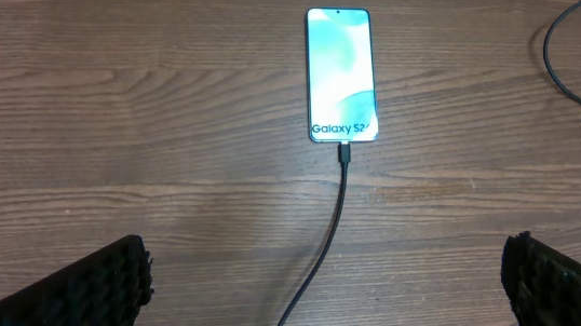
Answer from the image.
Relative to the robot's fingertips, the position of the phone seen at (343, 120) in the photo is higher.
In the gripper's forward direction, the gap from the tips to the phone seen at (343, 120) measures 28.2 cm.
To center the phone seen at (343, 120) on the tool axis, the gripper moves 2.7 cm to the right and 8.6 cm down.
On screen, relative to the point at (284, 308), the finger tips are higher.
